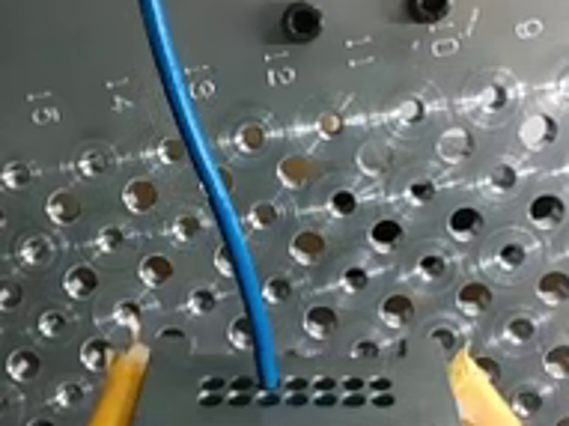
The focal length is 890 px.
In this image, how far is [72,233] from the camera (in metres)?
0.23

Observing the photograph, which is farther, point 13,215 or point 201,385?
point 13,215

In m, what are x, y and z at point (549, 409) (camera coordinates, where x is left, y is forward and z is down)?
(-0.070, 0.234, 0.052)

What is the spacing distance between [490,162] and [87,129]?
10.0 cm

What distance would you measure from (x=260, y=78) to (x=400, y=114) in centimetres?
3.6

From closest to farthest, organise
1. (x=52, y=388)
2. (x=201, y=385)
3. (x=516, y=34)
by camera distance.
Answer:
(x=201, y=385)
(x=516, y=34)
(x=52, y=388)

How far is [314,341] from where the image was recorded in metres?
0.23

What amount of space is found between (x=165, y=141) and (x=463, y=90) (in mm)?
75

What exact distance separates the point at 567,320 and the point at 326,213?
0.07m

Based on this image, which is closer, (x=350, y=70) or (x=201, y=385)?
(x=201, y=385)

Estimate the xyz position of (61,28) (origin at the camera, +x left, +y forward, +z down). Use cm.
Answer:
(5.4, 22.1, -4.5)

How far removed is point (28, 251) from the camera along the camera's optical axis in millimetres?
232

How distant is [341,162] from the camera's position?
0.23 m

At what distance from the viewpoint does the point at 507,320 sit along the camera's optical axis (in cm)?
23.0

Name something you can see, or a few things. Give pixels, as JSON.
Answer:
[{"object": "blue cable", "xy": [195, 129]}]

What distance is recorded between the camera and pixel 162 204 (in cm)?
22.8

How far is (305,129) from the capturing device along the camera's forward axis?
22.3 centimetres

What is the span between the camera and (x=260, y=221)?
0.752 feet
